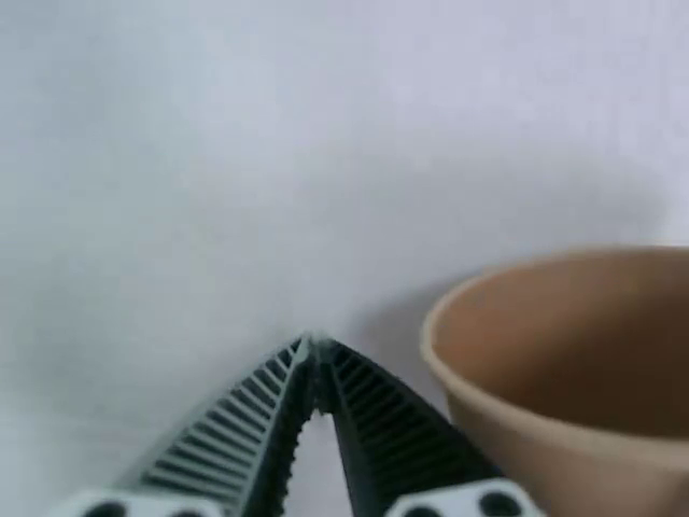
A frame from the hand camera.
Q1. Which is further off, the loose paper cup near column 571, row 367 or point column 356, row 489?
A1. The loose paper cup near column 571, row 367.

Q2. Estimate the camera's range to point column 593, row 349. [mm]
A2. Approx. 130 mm.

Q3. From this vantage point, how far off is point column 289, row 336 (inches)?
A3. Approx. 5.5 in.

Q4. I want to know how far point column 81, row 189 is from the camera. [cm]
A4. Approx. 14.0 cm.

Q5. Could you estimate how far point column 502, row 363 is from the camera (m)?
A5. Approx. 0.133 m.

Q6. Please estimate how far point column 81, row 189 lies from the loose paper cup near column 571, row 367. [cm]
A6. Approx. 14.5 cm.

